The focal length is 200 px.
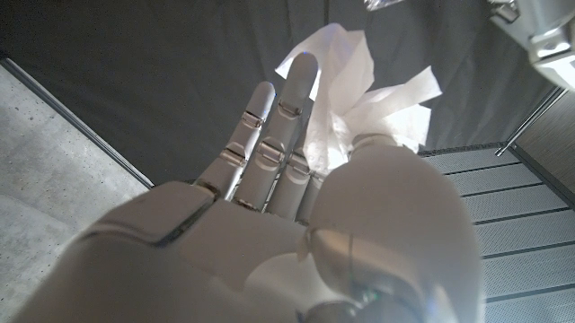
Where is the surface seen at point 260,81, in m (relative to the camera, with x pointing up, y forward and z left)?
(0.225, 0.557, 0.086)

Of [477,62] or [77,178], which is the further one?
[77,178]

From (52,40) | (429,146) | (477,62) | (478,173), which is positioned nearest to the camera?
(52,40)

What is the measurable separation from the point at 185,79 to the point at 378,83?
1.776 feet

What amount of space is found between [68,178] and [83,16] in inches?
18.75

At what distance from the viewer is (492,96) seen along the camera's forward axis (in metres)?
0.63

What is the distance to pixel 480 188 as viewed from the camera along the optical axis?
1.30 metres

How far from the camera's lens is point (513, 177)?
1350 mm

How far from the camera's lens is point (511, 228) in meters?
1.16

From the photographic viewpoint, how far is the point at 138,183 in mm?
877

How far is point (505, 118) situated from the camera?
70.2 cm

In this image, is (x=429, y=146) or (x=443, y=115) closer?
(x=443, y=115)

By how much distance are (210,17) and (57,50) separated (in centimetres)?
37.5

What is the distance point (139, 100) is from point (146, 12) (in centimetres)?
23.6

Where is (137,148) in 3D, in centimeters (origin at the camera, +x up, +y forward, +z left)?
(6.6, 71.1, 54.5)

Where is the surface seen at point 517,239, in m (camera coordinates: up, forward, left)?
(-0.369, 1.129, -1.277)

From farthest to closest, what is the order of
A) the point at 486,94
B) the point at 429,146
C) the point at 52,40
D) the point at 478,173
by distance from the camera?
the point at 478,173, the point at 429,146, the point at 486,94, the point at 52,40

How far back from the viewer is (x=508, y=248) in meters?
1.10

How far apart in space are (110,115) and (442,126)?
1.09 metres

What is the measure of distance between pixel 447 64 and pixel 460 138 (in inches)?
13.32

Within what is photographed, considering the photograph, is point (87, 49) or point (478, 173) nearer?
point (87, 49)

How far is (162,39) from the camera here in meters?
0.47

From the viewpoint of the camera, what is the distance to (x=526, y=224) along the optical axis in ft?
3.85
